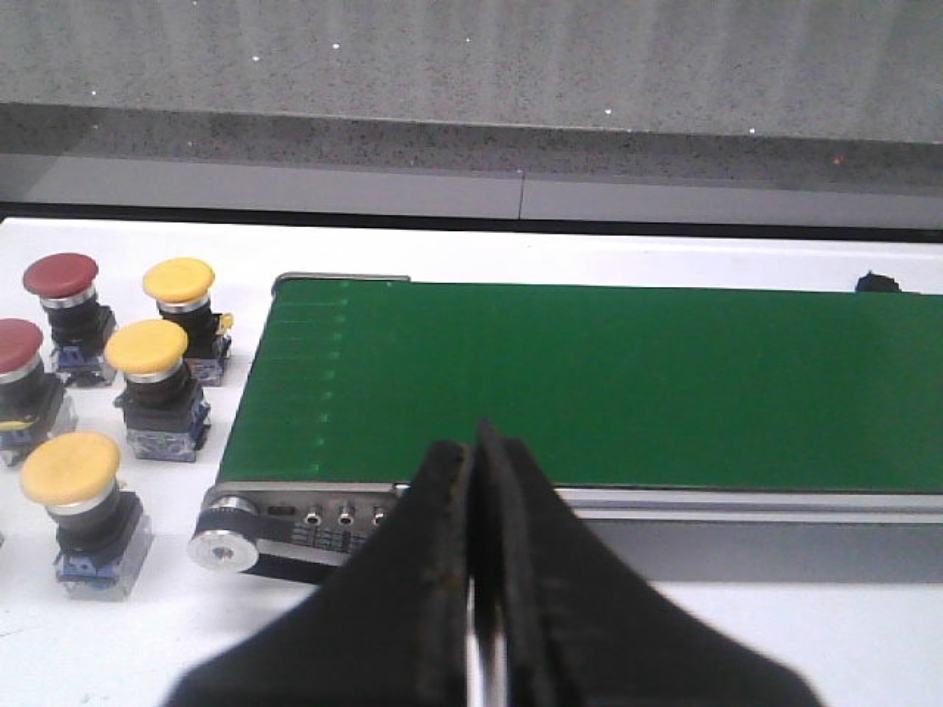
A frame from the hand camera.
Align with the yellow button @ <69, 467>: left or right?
left
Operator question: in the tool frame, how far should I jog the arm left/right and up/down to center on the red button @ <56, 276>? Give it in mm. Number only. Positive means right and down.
(-226, 46)
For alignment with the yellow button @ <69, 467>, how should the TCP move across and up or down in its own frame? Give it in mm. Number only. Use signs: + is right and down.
(-167, 93)
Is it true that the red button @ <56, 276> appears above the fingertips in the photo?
yes
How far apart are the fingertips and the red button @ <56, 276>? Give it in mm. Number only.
375
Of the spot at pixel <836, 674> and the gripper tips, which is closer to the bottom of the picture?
the spot at pixel <836, 674>
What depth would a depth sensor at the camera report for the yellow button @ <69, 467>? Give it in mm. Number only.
309
